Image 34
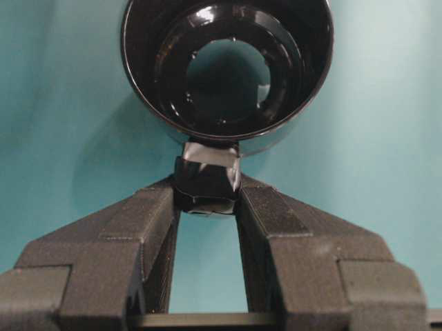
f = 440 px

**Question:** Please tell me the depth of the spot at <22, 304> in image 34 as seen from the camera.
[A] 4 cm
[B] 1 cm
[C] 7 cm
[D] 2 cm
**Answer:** C

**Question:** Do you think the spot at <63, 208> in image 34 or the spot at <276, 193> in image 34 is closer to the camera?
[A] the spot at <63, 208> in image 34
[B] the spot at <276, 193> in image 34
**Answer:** B

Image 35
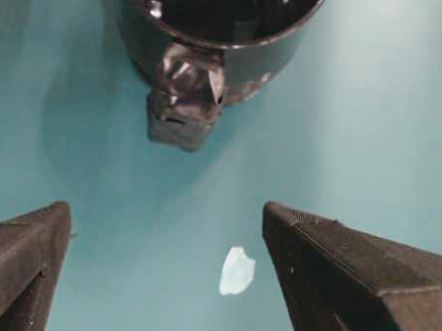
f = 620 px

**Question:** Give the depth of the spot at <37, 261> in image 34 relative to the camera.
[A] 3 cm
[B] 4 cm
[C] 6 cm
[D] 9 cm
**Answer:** D

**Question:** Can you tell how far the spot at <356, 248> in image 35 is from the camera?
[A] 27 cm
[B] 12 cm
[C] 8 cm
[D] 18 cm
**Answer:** B

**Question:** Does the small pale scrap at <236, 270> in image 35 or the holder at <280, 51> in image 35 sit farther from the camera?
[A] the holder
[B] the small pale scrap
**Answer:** B

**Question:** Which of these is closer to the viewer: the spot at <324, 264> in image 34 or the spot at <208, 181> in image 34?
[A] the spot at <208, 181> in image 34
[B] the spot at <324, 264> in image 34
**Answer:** B

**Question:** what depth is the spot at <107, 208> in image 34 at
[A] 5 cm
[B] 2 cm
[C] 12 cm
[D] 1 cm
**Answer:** C

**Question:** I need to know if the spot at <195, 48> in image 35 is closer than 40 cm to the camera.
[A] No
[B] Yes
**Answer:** B

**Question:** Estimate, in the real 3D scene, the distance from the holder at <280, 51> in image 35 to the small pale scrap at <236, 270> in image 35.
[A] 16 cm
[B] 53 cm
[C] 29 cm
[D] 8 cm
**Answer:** D

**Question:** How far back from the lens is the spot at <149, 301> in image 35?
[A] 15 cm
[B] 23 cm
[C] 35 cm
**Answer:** B

